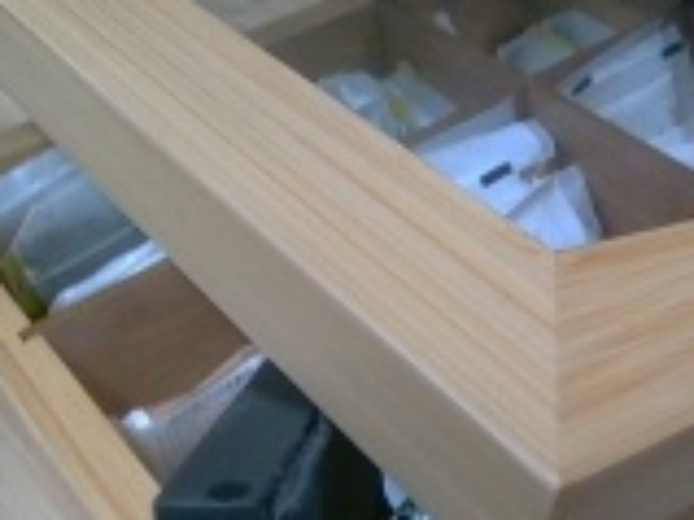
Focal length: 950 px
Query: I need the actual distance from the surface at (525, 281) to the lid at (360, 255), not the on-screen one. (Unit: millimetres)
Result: It comes to 15 mm.
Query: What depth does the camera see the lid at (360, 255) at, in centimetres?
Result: I'd estimate 8.8 cm.
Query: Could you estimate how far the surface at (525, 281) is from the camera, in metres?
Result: I'd say 0.087 m.
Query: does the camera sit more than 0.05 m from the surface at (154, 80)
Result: Yes
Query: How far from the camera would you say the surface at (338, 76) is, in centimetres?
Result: Maybe 29.5 cm.
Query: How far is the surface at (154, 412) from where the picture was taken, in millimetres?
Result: Roughly 221 mm.
